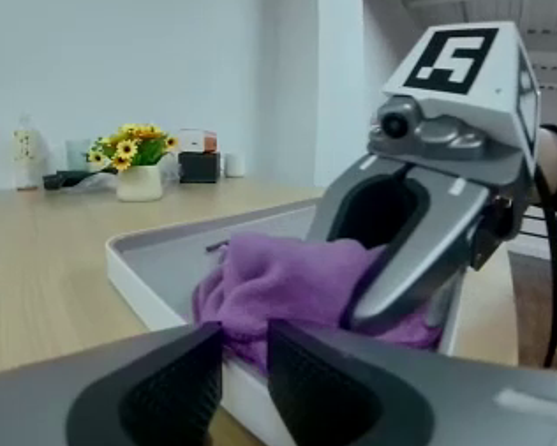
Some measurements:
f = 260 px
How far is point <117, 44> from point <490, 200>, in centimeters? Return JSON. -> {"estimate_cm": 100.7}
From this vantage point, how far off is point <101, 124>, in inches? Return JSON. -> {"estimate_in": 27.5}
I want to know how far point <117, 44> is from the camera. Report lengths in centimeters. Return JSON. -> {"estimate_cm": 66.1}
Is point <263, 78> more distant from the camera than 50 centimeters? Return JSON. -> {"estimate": true}
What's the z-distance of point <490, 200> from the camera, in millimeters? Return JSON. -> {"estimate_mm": 123}
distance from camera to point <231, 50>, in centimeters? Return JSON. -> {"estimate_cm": 98.6}
